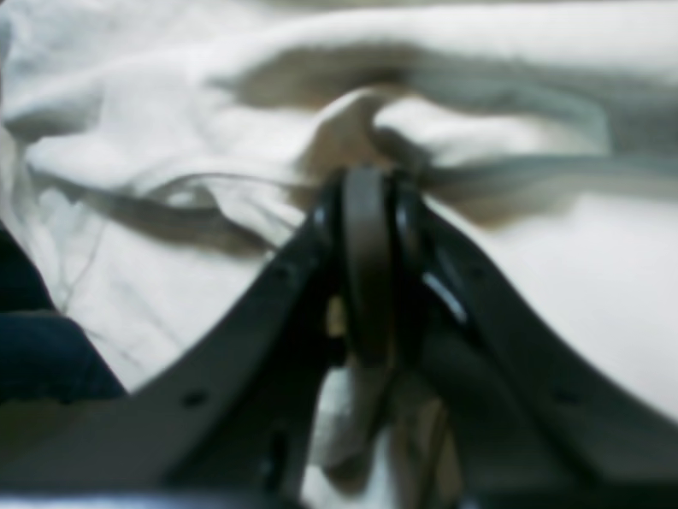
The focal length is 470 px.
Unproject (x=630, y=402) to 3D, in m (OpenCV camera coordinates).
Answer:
(0.036, 0.018, 0.055)

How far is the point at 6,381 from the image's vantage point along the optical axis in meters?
0.814

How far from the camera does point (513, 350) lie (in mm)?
64

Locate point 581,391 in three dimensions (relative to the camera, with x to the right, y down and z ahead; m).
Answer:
(0.031, 0.017, 0.057)

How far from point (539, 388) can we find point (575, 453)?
11mm

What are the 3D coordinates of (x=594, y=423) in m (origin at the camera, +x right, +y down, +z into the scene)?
(0.029, 0.019, 0.051)

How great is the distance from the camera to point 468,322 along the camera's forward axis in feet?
0.242

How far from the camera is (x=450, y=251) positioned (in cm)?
8.7

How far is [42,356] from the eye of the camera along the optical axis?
84.6 centimetres

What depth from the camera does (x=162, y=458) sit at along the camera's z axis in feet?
0.168

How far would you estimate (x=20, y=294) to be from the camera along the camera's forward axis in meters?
0.881

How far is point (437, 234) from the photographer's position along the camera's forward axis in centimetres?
9.2

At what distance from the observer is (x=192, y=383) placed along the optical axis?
0.063 metres
